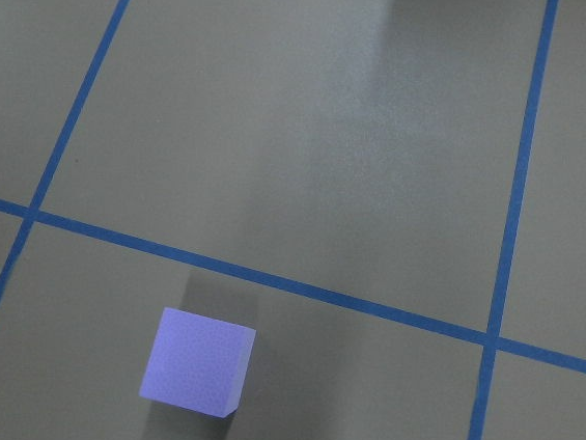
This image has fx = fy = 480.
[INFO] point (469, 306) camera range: 390 mm
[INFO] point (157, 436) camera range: 373 mm
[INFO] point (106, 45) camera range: 454 mm
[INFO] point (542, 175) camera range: 413 mm
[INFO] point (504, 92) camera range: 432 mm
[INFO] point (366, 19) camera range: 453 mm
